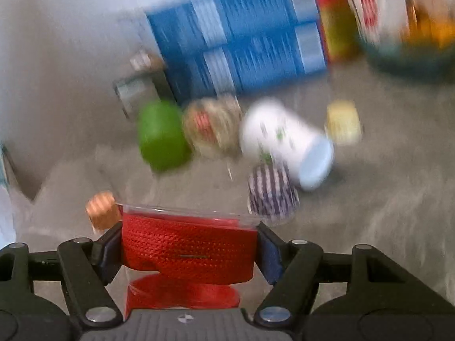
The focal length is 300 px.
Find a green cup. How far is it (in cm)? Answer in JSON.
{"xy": [163, 145], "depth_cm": 38.7}
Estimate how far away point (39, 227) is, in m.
0.382
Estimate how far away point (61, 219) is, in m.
0.381
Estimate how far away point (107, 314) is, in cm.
5.7
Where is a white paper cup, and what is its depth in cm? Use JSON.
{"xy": [271, 131], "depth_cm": 28.1}
